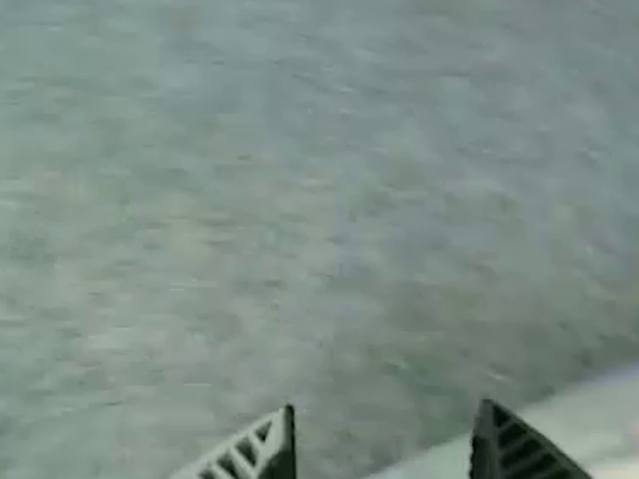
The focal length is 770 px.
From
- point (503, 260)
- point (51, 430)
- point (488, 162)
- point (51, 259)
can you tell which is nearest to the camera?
point (51, 430)

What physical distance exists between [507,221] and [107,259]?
0.185m

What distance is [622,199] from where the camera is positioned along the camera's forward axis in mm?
384

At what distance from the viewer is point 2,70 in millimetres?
375

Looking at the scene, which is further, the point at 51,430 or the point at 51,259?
the point at 51,259

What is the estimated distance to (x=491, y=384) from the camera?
325 mm

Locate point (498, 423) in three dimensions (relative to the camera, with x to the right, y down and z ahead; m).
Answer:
(0.030, 0.031, 0.124)

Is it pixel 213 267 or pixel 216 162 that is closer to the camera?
pixel 213 267

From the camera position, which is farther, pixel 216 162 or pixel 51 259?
pixel 216 162

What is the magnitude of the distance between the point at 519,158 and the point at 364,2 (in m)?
0.122

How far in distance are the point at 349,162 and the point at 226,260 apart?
0.080m

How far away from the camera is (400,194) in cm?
36.8

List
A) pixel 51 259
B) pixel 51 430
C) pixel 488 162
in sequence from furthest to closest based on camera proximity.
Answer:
pixel 488 162 > pixel 51 259 > pixel 51 430

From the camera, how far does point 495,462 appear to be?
11.2cm

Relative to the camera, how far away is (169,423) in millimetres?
301

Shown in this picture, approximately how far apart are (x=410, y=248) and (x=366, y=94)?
90mm

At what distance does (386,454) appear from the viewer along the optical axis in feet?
0.999

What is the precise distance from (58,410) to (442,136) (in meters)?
0.221

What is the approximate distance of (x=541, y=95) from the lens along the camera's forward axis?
0.412 m

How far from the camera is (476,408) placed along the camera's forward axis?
319mm

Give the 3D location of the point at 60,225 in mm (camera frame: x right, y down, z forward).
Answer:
(-111, -6, 338)

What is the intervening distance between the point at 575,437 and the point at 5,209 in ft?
0.828

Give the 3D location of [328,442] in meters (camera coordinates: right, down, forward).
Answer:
(0.004, 0.082, 0.304)
